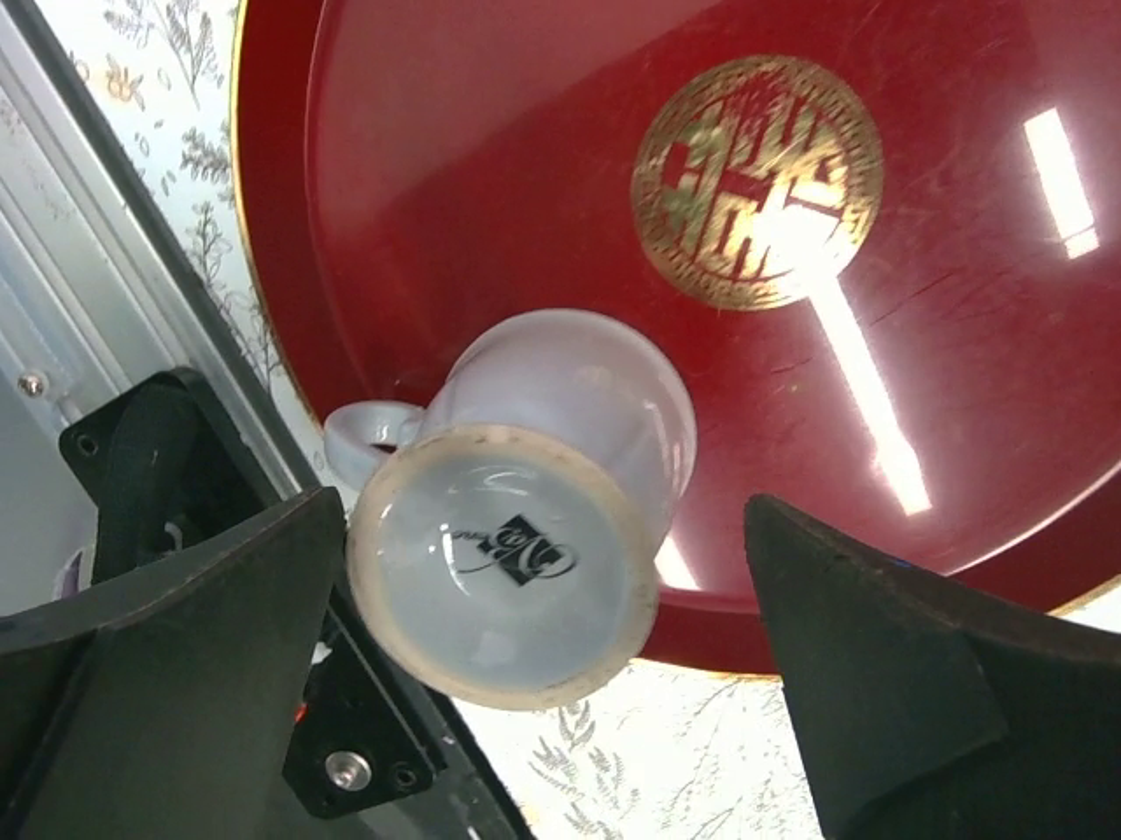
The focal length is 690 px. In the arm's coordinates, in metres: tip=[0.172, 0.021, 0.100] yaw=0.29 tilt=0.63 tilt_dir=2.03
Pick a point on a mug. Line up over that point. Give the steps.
Mug: pixel (512, 525)
Spot straight below the gripper: (540, 509)
Gap right in the image ≈ -0.006 m
Gap up in the image ≈ -0.002 m
Image right, in the arm's axes = (cos(yaw), sin(yaw)) = (cos(0.29), sin(0.29)) = (0.958, 0.286)
Image up, in the arm's axes = (-sin(yaw), cos(yaw)) = (-0.286, 0.958)
Move = gap right · image right + gap up · image up = -0.006 · (0.958, 0.286) + (-0.002) · (-0.286, 0.958) = (-0.005, -0.004) m
New position = tip + move = (0.172, 0.021) + (-0.005, -0.004) = (0.167, 0.017) m
Distance to move = √((-0.005)² + (-0.004)²) = 0.006 m
Lined up before moving (within 0.02 m)? 0.006 < 0.02, so yes
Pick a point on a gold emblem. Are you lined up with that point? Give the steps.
Gold emblem: pixel (757, 188)
Spot straight below the gripper: (540, 509)
Gap right in the image ≈ 0.053 m
Gap up in the image ≈ 0.072 m
Image right, in the arm's axes = (cos(yaw), sin(yaw)) = (cos(0.29), sin(0.29)) = (0.958, 0.286)
Image up, in the arm's axes = (-sin(yaw), cos(yaw)) = (-0.286, 0.958)
Move = gap right · image right + gap up · image up = 0.053 · (0.958, 0.286) + 0.072 · (-0.286, 0.958) = (0.030, 0.084) m
New position = tip + move = (0.172, 0.021) + (0.030, 0.084) = (0.202, 0.105) m
Distance to move = √(0.030² + 0.084²) = 0.089 m
Lined up (within 0.02 m)? 0.089 ≥ 0.02, so no
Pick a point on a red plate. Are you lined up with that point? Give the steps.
Red plate: pixel (671, 167)
Spot straight below the gripper: (540, 509)
Gap right in the image ≈ 0.029 m
Gap up in the image ≈ 0.078 m
Image right, in the arm's axes = (cos(yaw), sin(yaw)) = (cos(0.29), sin(0.29)) = (0.958, 0.286)
Image up, in the arm's axes = (-sin(yaw), cos(yaw)) = (-0.286, 0.958)
Move = gap right · image right + gap up · image up = 0.029 · (0.958, 0.286) + 0.078 · (-0.286, 0.958) = (0.005, 0.083) m
New position = tip + move = (0.172, 0.021) + (0.005, 0.083) = (0.177, 0.104) m
Distance to move = √(0.005² + 0.083²) = 0.083 m
Lined up (within 0.02 m)? 0.083 ≥ 0.02, so no
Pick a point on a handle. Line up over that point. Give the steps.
Handle: pixel (363, 427)
Spot straight below the gripper: (540, 509)
Gap right in the image ≈ -0.060 m
Gap up in the image ≈ 0.003 m
Image right, in the arm's axes = (cos(yaw), sin(yaw)) = (cos(0.29), sin(0.29)) = (0.958, 0.286)
Image up, in the arm's axes = (-sin(yaw), cos(yaw)) = (-0.286, 0.958)
Move = gap right · image right + gap up · image up = -0.060 · (0.958, 0.286) + 0.003 · (-0.286, 0.958) = (-0.058, -0.014) m
New position = tip + move = (0.172, 0.021) + (-0.058, -0.014) = (0.114, 0.007) m
Distance to move = √((-0.058)² + (-0.014)²) = 0.060 m
Lined up before moving (within 0.02 m)? 0.060 ≥ 0.02, so no
